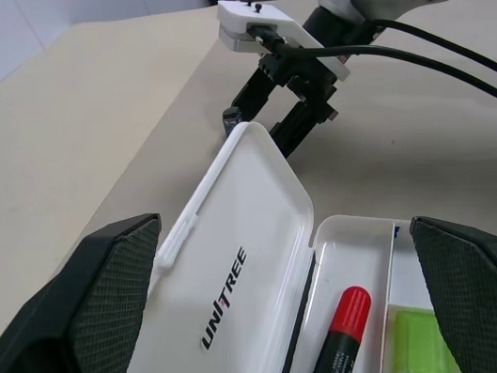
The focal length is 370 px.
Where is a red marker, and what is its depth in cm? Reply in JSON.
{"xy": [333, 349], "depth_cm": 19.0}
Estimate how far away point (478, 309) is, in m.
0.07
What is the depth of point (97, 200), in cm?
34.4
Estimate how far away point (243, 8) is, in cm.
27.0
